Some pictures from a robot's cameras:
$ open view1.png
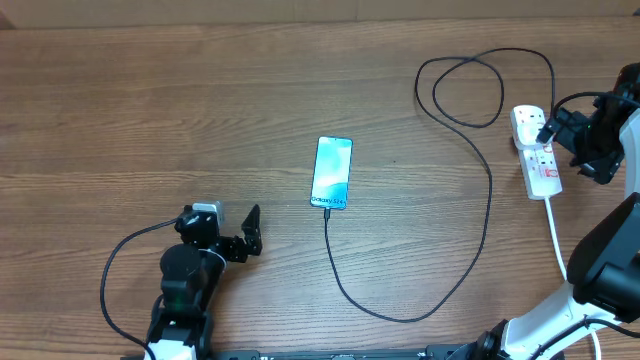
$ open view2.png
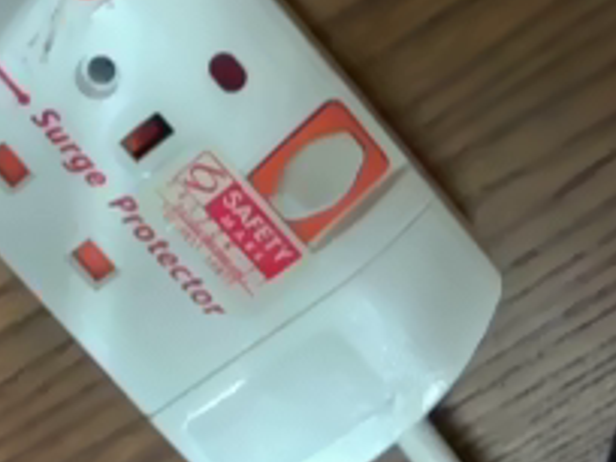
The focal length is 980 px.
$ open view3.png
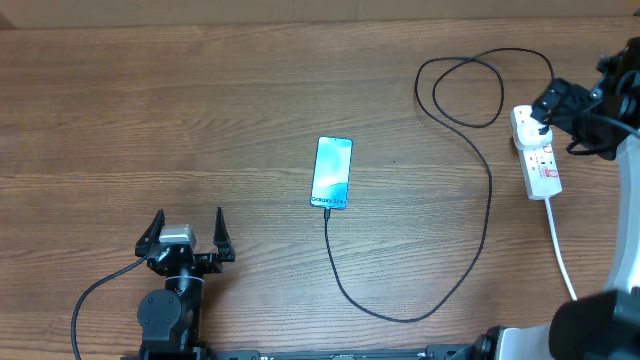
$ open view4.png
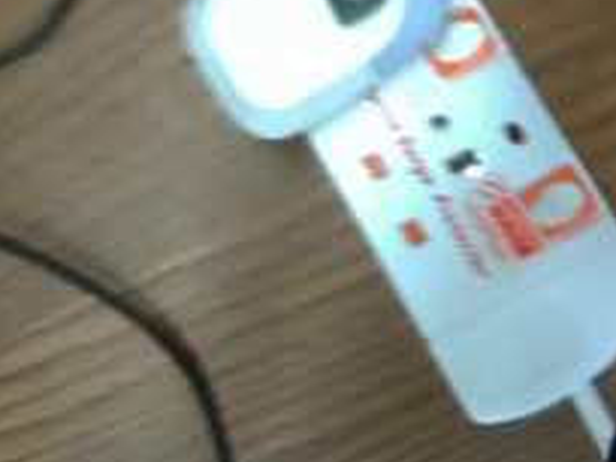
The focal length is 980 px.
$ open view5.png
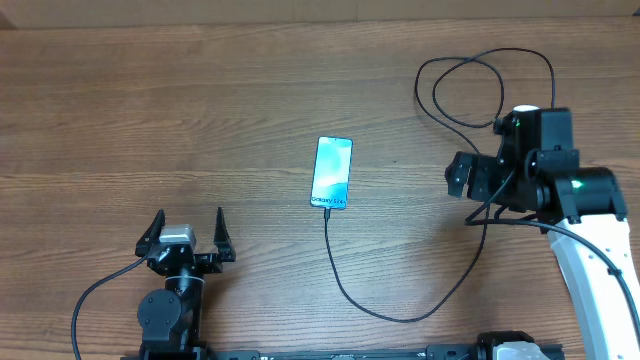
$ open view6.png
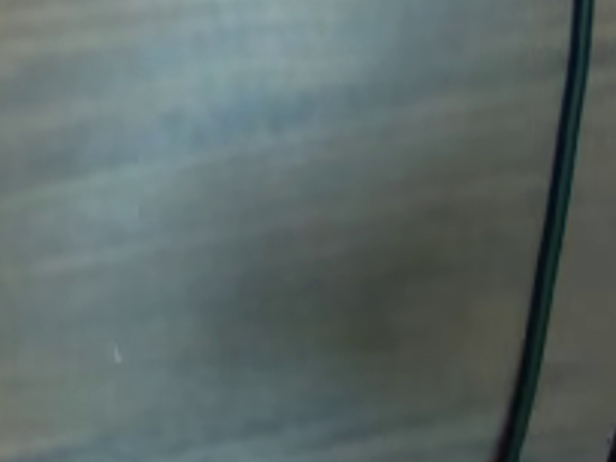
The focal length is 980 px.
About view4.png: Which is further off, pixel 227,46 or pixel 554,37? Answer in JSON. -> {"estimate": "pixel 554,37"}
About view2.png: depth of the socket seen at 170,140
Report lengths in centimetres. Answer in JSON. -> {"estimate_cm": 16.0}
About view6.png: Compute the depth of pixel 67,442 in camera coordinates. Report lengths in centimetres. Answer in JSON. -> {"estimate_cm": 28.9}
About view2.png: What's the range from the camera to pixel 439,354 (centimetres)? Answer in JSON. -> {"estimate_cm": 17.8}
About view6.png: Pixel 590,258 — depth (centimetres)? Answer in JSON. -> {"estimate_cm": 28.0}
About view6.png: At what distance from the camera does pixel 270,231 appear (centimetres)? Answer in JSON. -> {"estimate_cm": 27.9}
